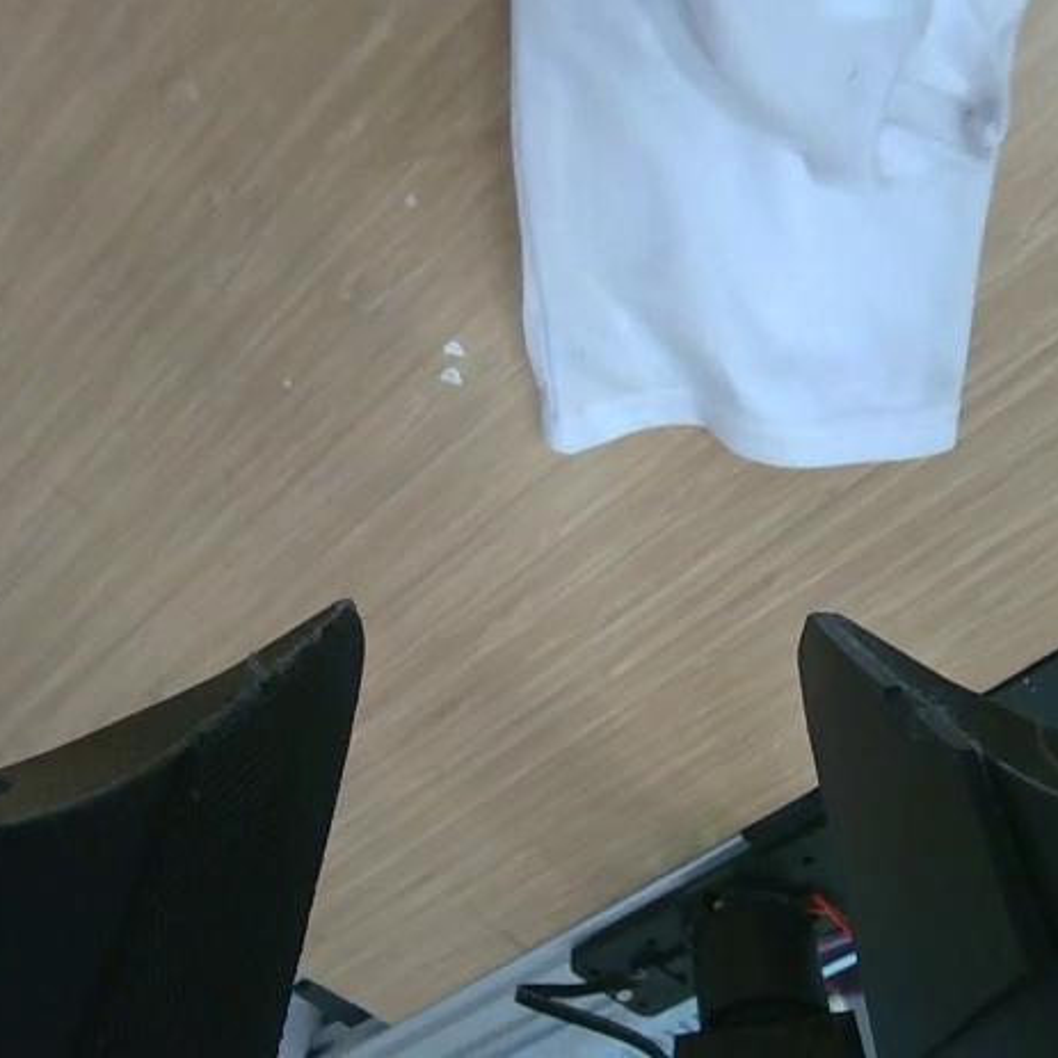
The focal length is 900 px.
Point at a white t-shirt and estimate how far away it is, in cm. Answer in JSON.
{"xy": [755, 142], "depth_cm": 25.9}
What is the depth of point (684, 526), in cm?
35.2
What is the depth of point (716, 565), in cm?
36.2
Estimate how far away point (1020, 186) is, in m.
0.286
